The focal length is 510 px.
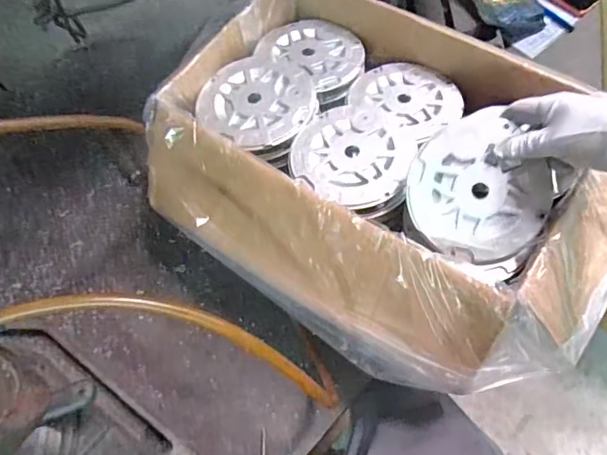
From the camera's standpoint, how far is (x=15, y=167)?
2.787 feet

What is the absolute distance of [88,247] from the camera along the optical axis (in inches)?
30.54

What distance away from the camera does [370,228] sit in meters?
0.476

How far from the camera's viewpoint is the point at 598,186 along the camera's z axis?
47.9 centimetres

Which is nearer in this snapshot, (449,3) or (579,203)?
(579,203)

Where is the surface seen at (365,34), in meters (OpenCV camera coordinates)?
(0.083, -0.253, 0.663)

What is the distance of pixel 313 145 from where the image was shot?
22.37 inches

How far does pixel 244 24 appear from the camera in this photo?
0.635 meters

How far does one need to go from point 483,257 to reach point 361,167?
15.9 cm

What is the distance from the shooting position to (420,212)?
48.7 centimetres

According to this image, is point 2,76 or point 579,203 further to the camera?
point 2,76

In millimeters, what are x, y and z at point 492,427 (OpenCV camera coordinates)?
(465, 491, 1206)

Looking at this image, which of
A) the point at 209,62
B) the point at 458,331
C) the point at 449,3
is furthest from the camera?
the point at 449,3

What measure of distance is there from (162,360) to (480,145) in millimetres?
469

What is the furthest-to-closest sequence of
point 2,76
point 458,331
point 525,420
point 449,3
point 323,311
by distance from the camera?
point 525,420 → point 2,76 → point 449,3 → point 323,311 → point 458,331

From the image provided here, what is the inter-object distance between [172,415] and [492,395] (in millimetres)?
856

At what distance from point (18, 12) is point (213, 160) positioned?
678mm

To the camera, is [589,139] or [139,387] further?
[139,387]

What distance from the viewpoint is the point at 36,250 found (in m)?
0.781

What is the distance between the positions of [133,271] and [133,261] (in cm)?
1.5

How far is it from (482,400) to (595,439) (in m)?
0.270

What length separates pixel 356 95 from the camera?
0.612 metres

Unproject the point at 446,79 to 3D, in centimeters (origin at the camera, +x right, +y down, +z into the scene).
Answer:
(17.8, -18.3, 61.7)
